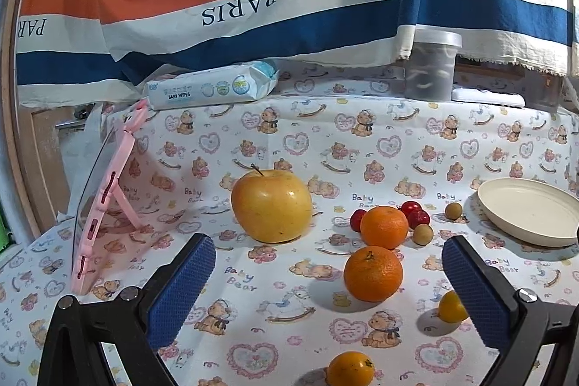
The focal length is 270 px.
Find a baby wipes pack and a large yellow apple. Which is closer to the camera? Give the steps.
Baby wipes pack: at (244, 82), depth ≈ 34.3 cm
Large yellow apple: at (270, 202), depth ≈ 26.4 cm
Comparison: 26.4 < 34.3
Closer to the camera: large yellow apple
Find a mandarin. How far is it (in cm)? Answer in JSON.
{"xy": [372, 274], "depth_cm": 19.3}
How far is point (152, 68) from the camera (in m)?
0.40
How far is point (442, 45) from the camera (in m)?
0.34
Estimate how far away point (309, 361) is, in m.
0.15
